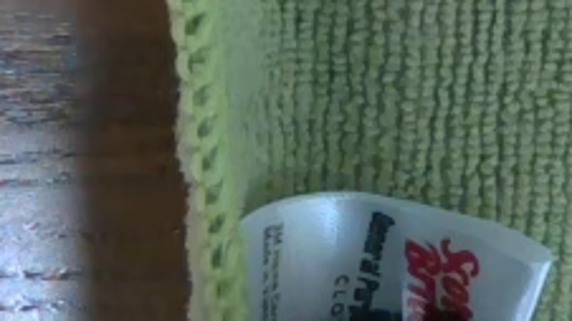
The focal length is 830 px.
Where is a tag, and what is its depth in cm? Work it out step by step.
Pixel: (353, 251)
Edge pixels: (250, 304), (545, 271)
Size in pixels = √((545 - 250)² + (304 - 271)²) = 297 px
Real size ≈ 3.2 cm
Depth = focal length · real size / size in pixels = 830 · 3.2 / 297 = 8.9 cm
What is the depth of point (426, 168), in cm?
8.9
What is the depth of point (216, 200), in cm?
8.1
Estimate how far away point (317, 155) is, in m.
0.088
